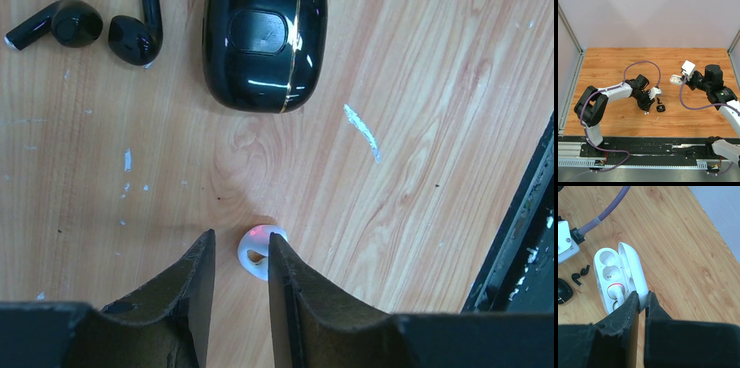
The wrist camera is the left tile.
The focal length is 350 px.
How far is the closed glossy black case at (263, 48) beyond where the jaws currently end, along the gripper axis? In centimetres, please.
The closed glossy black case at (263, 48) is 3.6 centimetres ahead.
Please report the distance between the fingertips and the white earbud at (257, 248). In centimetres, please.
approx 1.3 centimetres
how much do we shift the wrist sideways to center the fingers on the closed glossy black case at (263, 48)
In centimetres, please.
I'd say 0.8 centimetres to the right.
